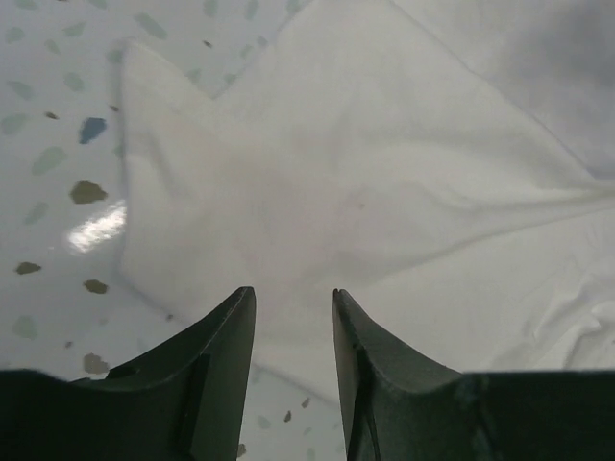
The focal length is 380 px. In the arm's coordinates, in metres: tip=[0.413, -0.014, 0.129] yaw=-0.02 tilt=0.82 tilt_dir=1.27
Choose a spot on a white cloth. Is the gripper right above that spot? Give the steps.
White cloth: at (363, 167)
Going straight down, the gripper lands at: (251, 258)
Error right in the image ~ 0.085 m
Error up in the image ~ 0.066 m
Image right, in the arm's axes = (cos(yaw), sin(yaw)) = (cos(-0.02), sin(-0.02)) = (1.000, -0.020)
Image up, in the arm's axes = (-sin(yaw), cos(yaw)) = (0.020, 1.000)
Move = error right * image right + error up * image up = 0.085 * (1.000, -0.020) + 0.066 * (0.020, 1.000) = (0.086, 0.064) m
Goal = tip + move = (0.413, -0.014) + (0.086, 0.064) = (0.499, 0.050) m
Length of the move = sqrt(0.086**2 + 0.064**2) = 0.107 m
Lined up (within 0.02 m)? 0.107 >= 0.02, so no
